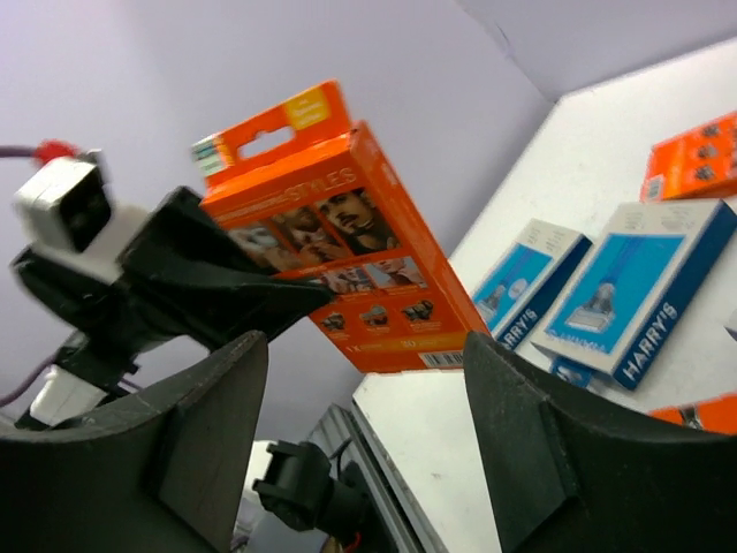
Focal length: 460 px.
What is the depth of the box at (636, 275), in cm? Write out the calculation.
Physical size: about 18.5 cm
Edges: (582, 363), (683, 202)
Apparent size = sqrt((683 - 582)^2 + (363 - 202)^2) = 190 px
Depth = focal length * physical size / apparent size = 460 * 18.5 / 190 = 44.8 cm
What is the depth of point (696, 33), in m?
0.599
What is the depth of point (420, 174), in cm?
85.9
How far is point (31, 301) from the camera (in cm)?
72.1
